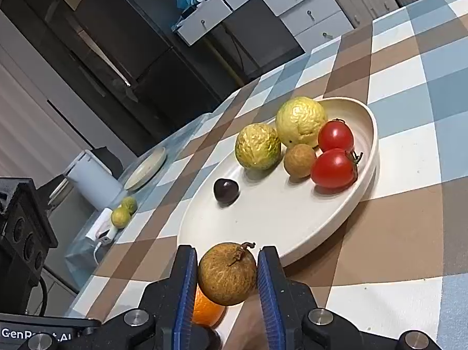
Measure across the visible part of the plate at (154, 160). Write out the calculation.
True span ≈ 23.3 cm
Edge pixels: (128, 191), (165, 148)
Apparent span = sqrt((165 - 128)^2 + (191 - 148)^2) = 57 px
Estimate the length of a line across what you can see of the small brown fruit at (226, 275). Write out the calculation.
True span ≈ 2.9 cm
Edge pixels: (226, 242), (226, 305)
Apparent span = 305 - 242 = 63 px
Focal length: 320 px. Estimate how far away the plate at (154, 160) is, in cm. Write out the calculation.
Depth = focal length * true span / apparent span = 320 * 23.3 / 57 = 130.8 cm
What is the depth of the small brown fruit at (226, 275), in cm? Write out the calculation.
Depth = focal length * true span / apparent span = 320 * 2.9 / 63 = 14.7 cm
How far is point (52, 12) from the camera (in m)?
2.960
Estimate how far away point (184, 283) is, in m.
0.100
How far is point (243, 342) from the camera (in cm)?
21.5
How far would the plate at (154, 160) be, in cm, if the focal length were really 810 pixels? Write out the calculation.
Depth = focal length * true span / apparent span = 810 * 23.3 / 57 = 331.1 cm
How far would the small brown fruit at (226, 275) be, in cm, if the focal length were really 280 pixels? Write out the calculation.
Depth = focal length * true span / apparent span = 280 * 2.9 / 63 = 12.9 cm
